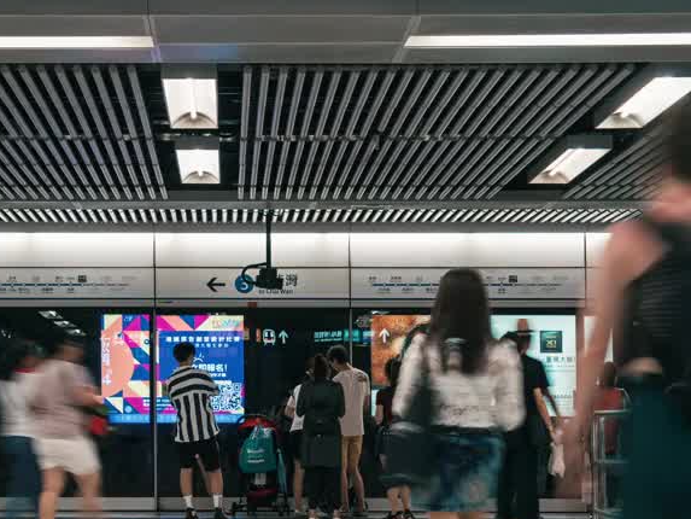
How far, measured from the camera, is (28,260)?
57.2 feet

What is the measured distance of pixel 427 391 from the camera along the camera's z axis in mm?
5875

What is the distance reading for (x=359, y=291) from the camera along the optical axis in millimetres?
17526

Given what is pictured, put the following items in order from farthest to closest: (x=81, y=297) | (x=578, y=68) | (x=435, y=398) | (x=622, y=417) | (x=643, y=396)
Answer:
(x=81, y=297) > (x=622, y=417) > (x=578, y=68) > (x=435, y=398) > (x=643, y=396)

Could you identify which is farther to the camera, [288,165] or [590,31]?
[288,165]

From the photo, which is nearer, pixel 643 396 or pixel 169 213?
pixel 643 396

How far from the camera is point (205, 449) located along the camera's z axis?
14.4m

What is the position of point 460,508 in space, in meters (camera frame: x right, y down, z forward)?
(0.46, 1.00, 5.73)

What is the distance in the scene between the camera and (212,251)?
689 inches

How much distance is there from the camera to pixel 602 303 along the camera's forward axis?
11.3ft

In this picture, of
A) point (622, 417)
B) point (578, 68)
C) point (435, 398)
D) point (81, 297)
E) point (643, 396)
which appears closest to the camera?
point (643, 396)

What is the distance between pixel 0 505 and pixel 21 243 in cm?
319

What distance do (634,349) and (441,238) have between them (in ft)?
47.4

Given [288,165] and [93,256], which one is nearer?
[288,165]

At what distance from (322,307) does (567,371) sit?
10.4 ft

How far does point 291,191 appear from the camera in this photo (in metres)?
15.2

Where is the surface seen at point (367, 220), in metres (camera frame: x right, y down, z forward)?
(0.26, -0.48, 17.26)

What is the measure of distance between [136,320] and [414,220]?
363cm

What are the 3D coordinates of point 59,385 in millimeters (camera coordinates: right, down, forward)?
(-2089, 921, 10330)

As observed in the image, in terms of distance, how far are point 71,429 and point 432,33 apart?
158 inches

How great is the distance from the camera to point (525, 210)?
53.7 ft

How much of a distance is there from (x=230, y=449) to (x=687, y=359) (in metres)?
14.1

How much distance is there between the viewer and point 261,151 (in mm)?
12879
